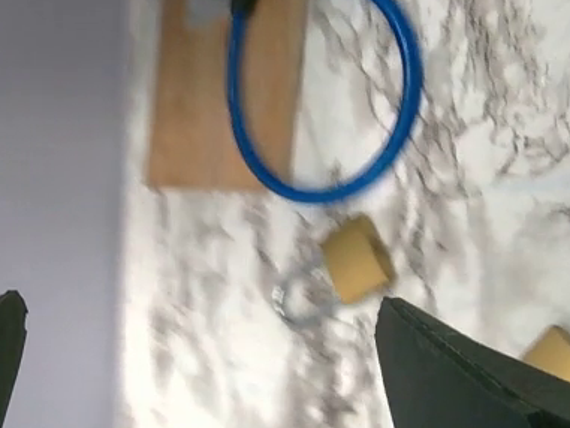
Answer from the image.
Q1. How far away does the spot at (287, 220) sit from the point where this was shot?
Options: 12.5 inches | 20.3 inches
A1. 20.3 inches

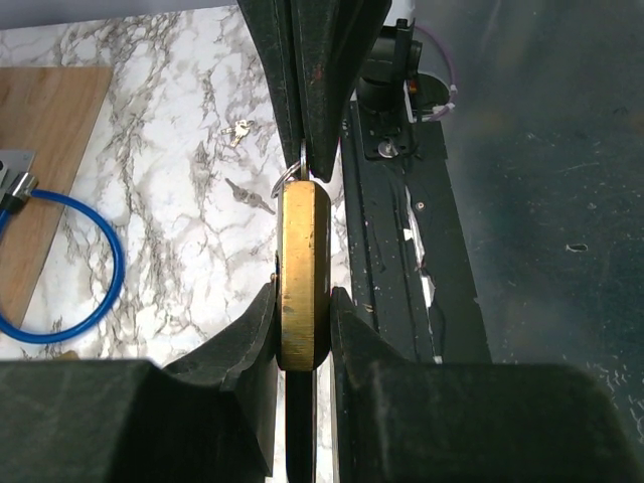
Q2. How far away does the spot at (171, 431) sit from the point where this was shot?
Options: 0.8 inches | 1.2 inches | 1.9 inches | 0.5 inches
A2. 1.9 inches

